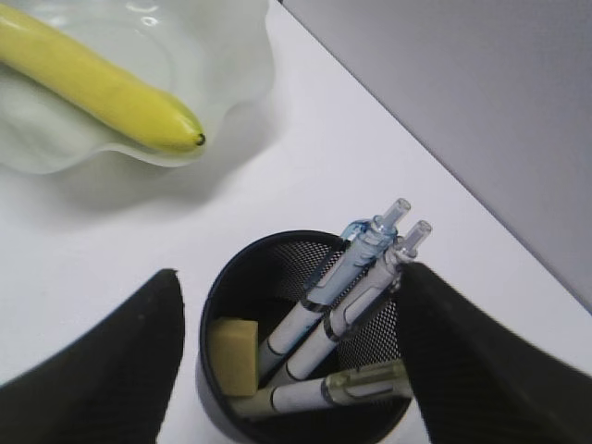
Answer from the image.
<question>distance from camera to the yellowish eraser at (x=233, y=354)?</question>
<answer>18.8 centimeters</answer>
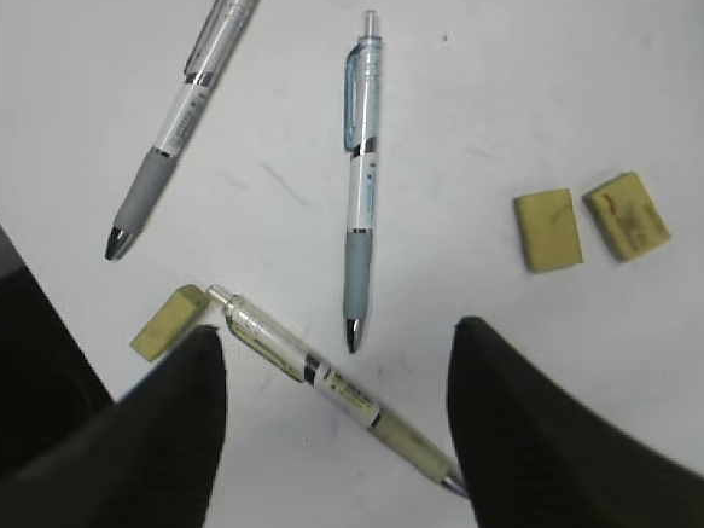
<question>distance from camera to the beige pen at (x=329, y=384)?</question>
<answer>26.3 centimeters</answer>
